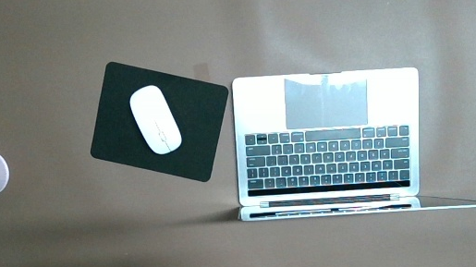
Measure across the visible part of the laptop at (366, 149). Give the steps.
Physical size ≈ 23.4 cm
Endpoints: (361, 70), (370, 212)
Apparent size = √((370 - 361)² + (212 - 70)²) = 142 px
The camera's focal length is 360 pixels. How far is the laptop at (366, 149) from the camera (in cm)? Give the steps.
Distance = focal length × physical size / apparent size = 360 × 23.4 / 142 = 59.3 cm
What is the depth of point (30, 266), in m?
0.623
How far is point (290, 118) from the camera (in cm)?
58.7
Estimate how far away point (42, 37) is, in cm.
58.2
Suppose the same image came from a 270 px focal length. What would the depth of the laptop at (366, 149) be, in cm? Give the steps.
Distance = focal length × physical size / apparent size = 270 × 23.4 / 142 = 44.5 cm
